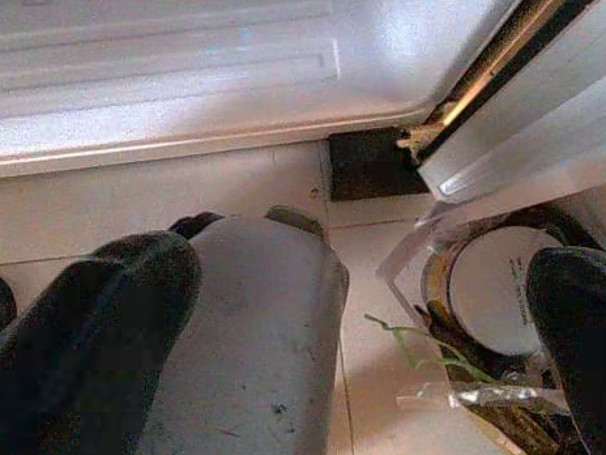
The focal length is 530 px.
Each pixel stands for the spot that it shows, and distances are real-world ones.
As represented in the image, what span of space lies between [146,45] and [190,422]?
38.8 cm

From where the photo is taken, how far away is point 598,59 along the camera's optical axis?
20.1 centimetres

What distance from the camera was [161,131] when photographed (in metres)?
0.494

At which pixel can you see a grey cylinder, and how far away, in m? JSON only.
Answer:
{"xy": [240, 381], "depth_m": 0.112}

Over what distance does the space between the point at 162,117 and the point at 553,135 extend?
0.344m

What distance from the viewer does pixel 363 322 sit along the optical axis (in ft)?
1.844

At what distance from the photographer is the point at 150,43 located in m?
0.426

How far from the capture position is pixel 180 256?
0.097 m

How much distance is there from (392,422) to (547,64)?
1.457ft

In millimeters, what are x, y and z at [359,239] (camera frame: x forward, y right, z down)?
(536, 58, 13)

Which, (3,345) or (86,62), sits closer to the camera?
(3,345)

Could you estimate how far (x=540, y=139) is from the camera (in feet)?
0.893

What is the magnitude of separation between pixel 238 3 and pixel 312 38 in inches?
2.67

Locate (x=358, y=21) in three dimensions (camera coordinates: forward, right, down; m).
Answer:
(0.431, 0.046, -0.169)

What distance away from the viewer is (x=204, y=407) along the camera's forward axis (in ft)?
0.339

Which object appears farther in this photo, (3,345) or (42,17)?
(42,17)

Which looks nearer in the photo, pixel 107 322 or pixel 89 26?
pixel 107 322

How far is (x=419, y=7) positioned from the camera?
16.02 inches
